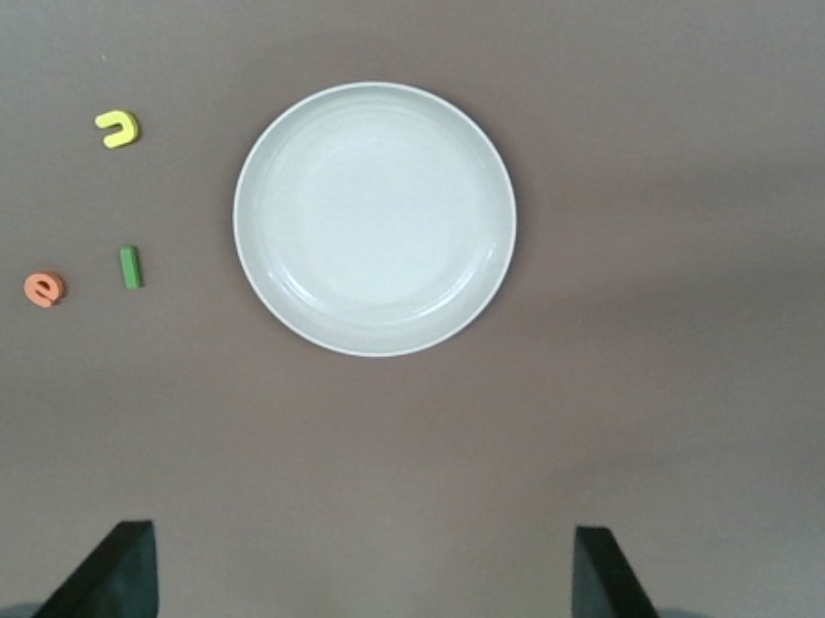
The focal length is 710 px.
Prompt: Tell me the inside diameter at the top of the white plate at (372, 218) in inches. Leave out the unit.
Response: 7.3

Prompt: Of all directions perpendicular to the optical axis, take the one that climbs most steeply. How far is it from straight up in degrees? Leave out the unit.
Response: 69

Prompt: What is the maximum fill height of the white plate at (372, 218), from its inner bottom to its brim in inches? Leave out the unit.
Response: 0.7

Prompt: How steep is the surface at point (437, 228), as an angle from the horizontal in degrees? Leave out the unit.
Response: 2

